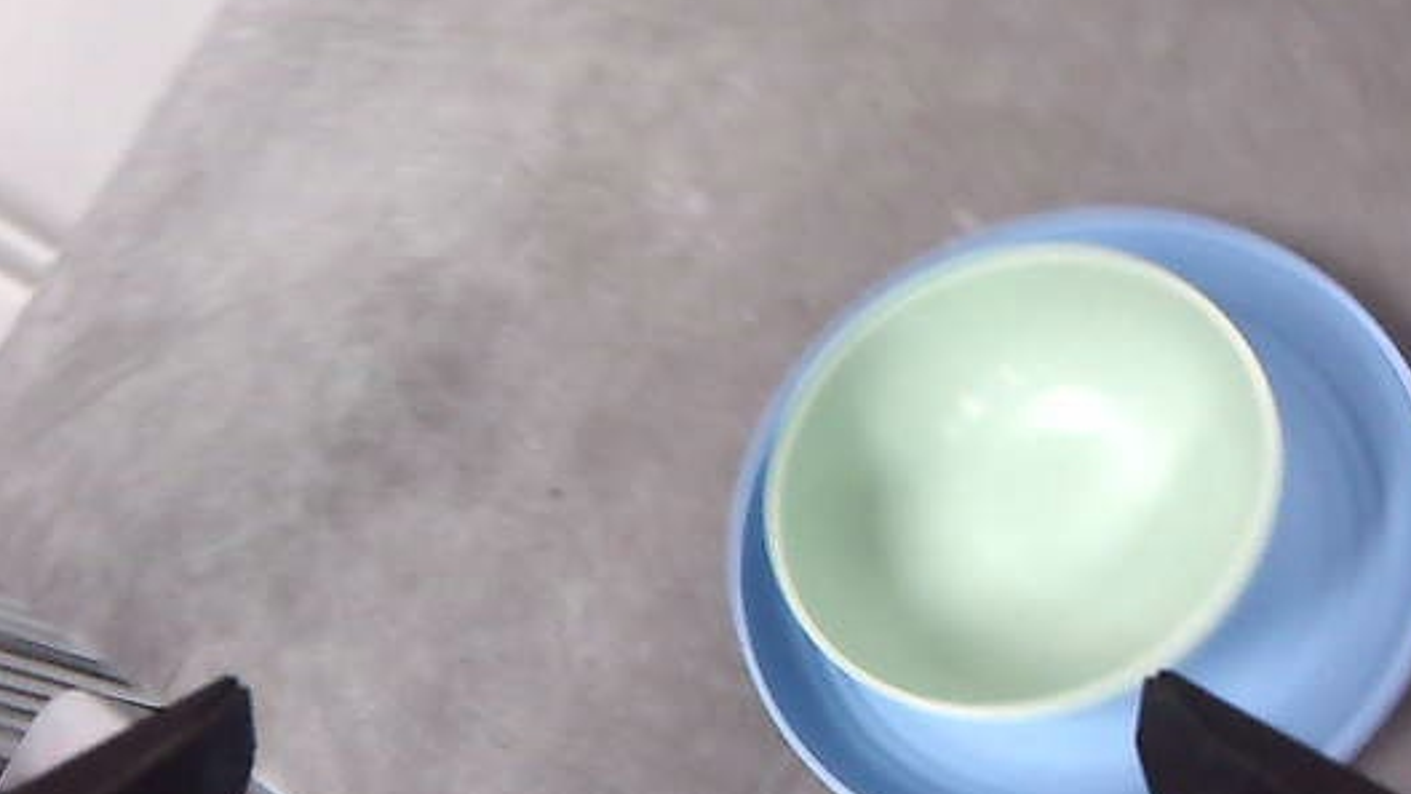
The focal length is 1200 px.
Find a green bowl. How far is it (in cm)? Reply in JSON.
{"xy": [1027, 466], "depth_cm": 37.8}
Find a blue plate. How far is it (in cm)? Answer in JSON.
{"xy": [1318, 648], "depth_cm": 31.7}
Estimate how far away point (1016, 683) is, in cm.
35.1
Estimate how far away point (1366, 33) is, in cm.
38.4
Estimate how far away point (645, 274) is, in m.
0.499
